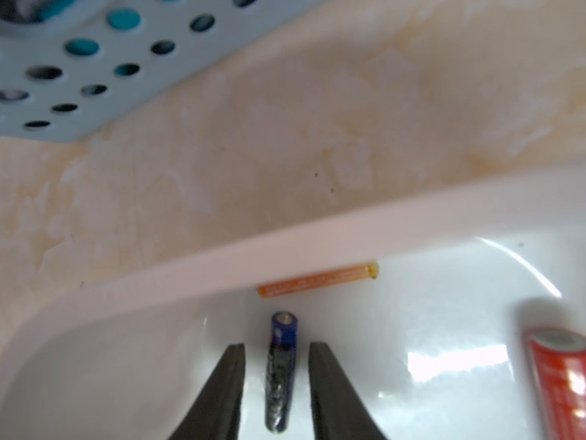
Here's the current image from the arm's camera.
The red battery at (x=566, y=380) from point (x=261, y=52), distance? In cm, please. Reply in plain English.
A string stretched from the red battery at (x=566, y=380) to point (x=261, y=52) would measure 13.9 cm.
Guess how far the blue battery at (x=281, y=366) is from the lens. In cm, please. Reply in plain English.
The z-distance from the camera to the blue battery at (x=281, y=366) is 9.5 cm.
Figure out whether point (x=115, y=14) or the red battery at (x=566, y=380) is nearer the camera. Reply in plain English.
The red battery at (x=566, y=380) and point (x=115, y=14) differ in depth, and the closer of them is point (x=115, y=14).
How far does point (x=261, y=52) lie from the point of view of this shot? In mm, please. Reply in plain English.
In camera coordinates, point (x=261, y=52) has a depth of 92 mm.
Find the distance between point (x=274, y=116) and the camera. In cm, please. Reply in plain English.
The range from the camera to point (x=274, y=116) is 9.5 cm.
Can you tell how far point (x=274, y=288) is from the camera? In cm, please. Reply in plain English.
Point (x=274, y=288) sits 9.7 cm from the camera.
